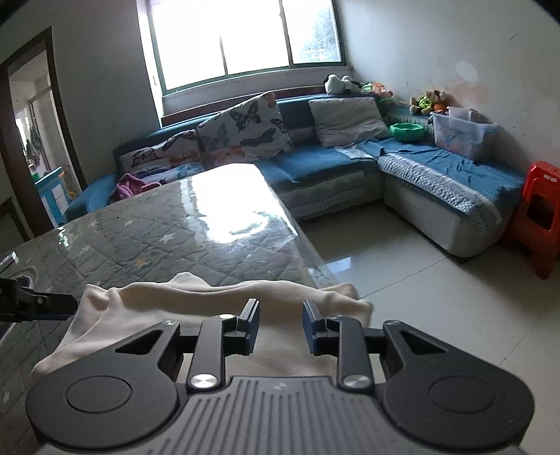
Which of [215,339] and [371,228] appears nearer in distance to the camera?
[215,339]

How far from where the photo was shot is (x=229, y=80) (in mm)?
2189

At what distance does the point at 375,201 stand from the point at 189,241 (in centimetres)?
153.3

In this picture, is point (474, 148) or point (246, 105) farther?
point (246, 105)

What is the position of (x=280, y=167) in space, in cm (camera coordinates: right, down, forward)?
(-0.4, -46.7, 157.2)

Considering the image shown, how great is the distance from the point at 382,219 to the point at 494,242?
724 millimetres

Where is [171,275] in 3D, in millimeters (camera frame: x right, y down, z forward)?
(-127, 39, 281)

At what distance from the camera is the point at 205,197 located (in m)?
0.463

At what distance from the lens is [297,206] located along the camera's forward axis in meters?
1.486

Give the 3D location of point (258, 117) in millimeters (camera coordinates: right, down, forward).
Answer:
(-161, -896, 1716)

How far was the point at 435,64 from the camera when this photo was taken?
1.366 m

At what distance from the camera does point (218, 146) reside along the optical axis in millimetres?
1716

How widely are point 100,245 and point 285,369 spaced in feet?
1.323

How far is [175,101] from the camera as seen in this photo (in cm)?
214.0

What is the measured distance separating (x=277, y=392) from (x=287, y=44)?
10.038 ft

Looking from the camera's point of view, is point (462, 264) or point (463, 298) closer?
point (463, 298)

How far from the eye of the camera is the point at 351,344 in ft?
0.244

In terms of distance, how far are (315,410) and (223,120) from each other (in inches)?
75.00

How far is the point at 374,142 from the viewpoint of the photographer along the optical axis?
1635 mm

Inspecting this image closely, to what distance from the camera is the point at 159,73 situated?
6.639 feet

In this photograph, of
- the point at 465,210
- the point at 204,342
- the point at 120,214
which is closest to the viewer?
the point at 204,342

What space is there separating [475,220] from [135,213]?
1.237 metres

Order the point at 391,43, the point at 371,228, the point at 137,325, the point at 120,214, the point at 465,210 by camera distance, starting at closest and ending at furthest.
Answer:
the point at 137,325, the point at 120,214, the point at 465,210, the point at 371,228, the point at 391,43
